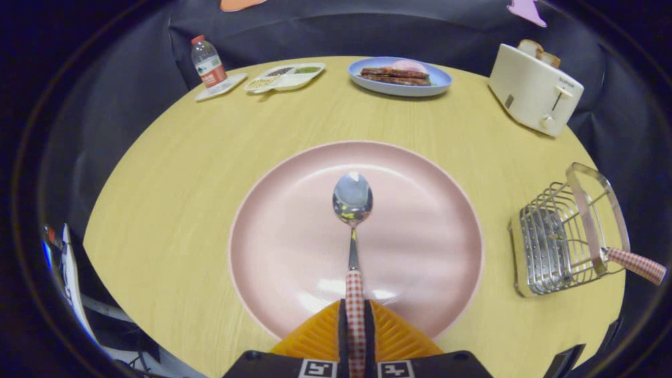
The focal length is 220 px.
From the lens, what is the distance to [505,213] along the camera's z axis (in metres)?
0.172

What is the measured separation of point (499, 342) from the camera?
8.7 cm

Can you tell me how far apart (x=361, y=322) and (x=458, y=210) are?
12.9 cm

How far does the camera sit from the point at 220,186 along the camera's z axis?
0.229 meters

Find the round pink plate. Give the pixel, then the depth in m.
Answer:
(287, 233), 0.175 m

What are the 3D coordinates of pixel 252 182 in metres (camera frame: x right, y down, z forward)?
(-0.092, -0.009, 0.226)

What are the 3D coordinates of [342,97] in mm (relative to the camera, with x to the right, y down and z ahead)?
(7, -177, 331)

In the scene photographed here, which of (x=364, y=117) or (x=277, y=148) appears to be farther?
(x=364, y=117)

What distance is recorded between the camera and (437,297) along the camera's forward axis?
0.124m

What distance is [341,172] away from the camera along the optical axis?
0.208 meters

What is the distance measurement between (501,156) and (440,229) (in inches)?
6.91

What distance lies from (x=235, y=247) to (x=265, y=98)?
1.097ft

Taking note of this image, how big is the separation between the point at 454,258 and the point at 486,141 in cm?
21.5

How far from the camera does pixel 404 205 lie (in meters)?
0.182

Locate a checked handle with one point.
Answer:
(637, 265)

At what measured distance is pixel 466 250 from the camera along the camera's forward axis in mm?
140

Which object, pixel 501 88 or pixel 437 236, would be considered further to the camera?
pixel 501 88

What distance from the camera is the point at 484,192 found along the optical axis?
191 mm

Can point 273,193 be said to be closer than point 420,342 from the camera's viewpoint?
No
